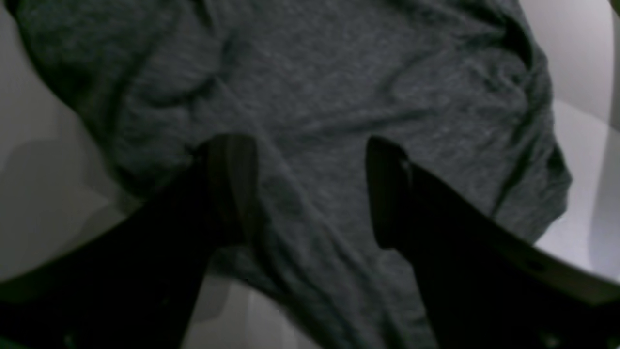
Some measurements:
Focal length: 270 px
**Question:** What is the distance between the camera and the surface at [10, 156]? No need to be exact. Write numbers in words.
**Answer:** thirteen centimetres

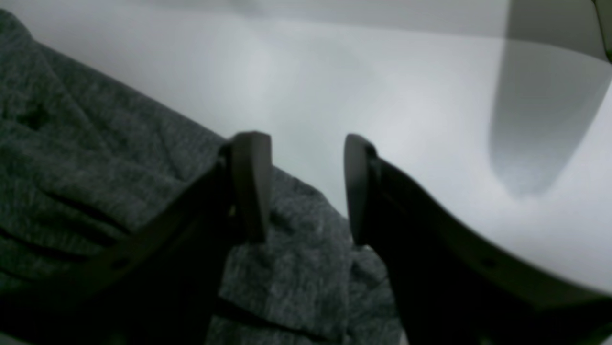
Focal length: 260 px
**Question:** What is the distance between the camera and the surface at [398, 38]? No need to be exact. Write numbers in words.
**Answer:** twenty-three centimetres

